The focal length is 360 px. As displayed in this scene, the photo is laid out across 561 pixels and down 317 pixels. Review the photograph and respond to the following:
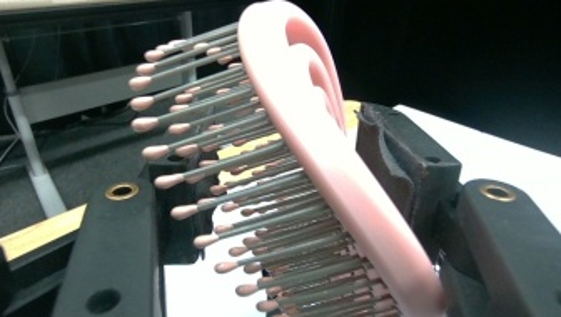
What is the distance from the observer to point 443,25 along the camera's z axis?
3.534 ft

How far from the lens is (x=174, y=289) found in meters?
0.273

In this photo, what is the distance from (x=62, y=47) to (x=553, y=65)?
1.727m

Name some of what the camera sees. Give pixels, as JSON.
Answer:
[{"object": "brush", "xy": [326, 139]}]

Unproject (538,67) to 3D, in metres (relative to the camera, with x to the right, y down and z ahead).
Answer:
(0.631, -0.224, 0.908)

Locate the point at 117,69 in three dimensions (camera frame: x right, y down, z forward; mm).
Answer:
(-733, -403, 1580)

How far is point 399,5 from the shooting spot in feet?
3.875

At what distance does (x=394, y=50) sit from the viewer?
4.099ft

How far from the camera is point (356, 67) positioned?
4.634 ft

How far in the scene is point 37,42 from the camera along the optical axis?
1.412 meters

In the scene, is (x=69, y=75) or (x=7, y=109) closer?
(x=7, y=109)

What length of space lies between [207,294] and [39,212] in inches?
53.23

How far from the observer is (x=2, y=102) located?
4.503 feet

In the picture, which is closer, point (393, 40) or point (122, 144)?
point (393, 40)

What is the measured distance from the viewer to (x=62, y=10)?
0.830 meters

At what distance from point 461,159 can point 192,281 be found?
1.167 feet

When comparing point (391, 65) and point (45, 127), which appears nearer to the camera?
point (391, 65)

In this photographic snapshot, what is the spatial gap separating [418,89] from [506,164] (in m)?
0.812
